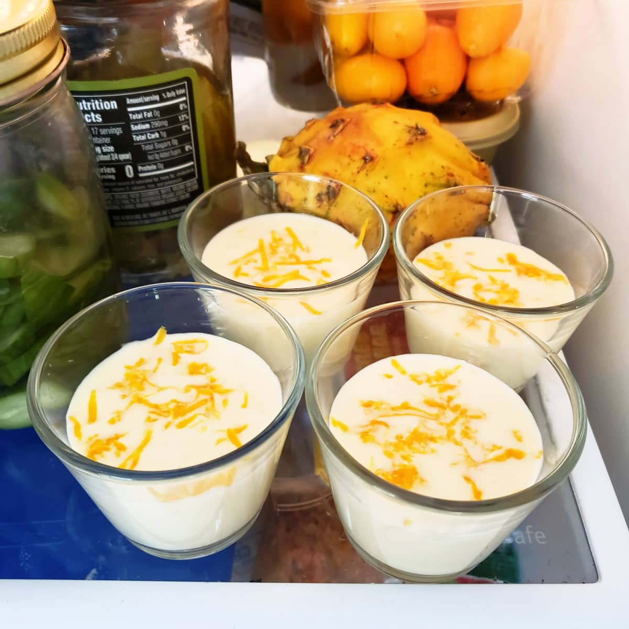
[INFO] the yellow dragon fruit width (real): 8.8 cm
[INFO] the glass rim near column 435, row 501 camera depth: 29.5 cm
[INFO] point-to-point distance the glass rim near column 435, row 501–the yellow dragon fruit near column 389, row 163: 16.5 cm
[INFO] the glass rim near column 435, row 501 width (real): 8.7 cm
